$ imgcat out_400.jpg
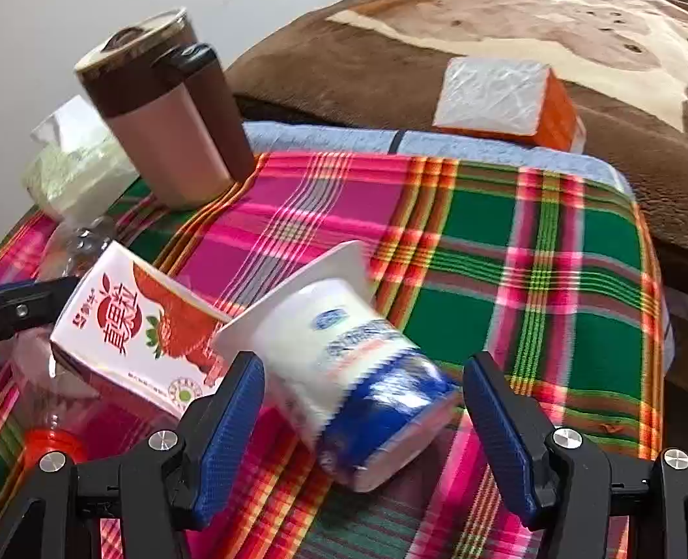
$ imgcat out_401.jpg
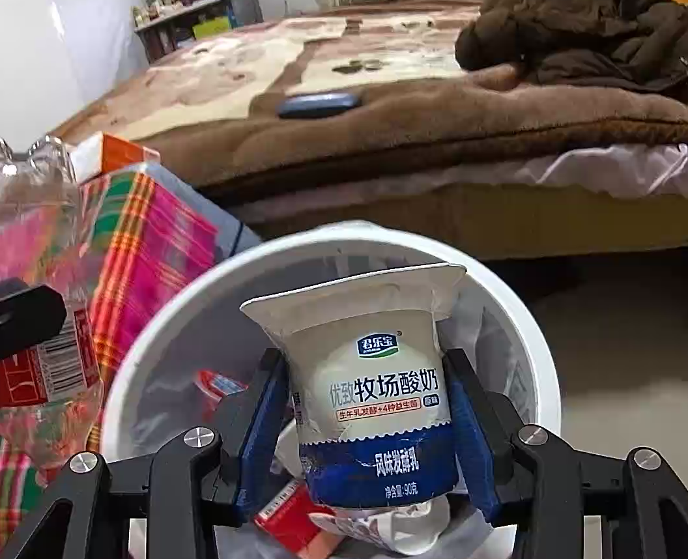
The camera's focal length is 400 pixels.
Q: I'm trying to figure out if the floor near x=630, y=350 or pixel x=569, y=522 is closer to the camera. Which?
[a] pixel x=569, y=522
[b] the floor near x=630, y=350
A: a
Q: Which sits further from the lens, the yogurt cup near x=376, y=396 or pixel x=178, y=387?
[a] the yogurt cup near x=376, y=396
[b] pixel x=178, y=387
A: b
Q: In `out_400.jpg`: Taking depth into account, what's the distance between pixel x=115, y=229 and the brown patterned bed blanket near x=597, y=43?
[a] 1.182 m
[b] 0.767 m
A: b
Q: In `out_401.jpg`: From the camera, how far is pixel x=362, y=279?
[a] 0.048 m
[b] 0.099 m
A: b
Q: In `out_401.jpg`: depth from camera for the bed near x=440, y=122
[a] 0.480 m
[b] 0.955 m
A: a
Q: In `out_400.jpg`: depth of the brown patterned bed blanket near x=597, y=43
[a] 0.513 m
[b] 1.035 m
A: a
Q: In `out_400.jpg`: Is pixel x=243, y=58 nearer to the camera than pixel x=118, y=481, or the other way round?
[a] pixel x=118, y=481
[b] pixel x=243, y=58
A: a
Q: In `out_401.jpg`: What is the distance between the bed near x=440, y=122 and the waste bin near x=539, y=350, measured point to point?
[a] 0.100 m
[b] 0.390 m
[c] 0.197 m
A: b
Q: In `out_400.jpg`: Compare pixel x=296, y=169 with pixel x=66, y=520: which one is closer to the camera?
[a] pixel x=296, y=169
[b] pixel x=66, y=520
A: b
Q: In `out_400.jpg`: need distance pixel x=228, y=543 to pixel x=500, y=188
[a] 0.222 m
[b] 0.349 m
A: a
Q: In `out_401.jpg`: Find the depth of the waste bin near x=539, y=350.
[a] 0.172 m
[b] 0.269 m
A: a
